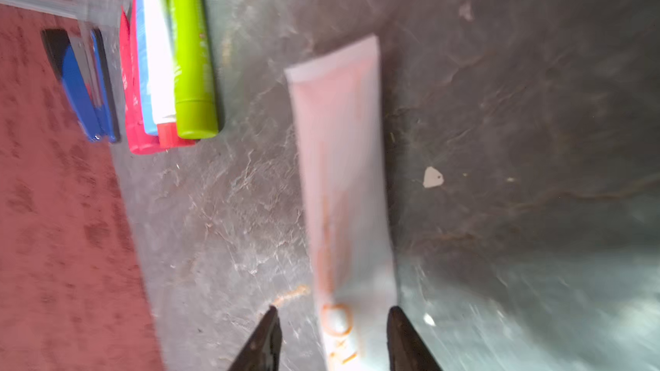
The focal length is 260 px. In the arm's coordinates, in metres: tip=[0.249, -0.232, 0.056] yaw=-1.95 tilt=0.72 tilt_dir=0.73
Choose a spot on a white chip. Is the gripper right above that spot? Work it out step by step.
White chip: pixel (433, 177)
Where the gripper would land: (380, 277)
Error right in the picture ≈ 0.019 m
Error up in the picture ≈ 0.045 m
Picture right, in the arm's axes = (cos(yaw), sin(yaw)) = (cos(-1.95), sin(-1.95)) = (-0.370, -0.929)
Picture up, in the arm's axes = (-sin(yaw), cos(yaw)) = (0.929, -0.370)
Move = error right × picture right + error up × picture up = 0.019 × (-0.370, -0.929) + 0.045 × (0.929, -0.370) = (0.035, -0.034) m
Target = tip + move = (0.249, -0.232) + (0.035, -0.034) = (0.284, -0.266) m
Distance to move = √(0.035² + (-0.034)²) = 0.049 m
Lined up (within 0.02 m)? 0.049 ≥ 0.02, so no
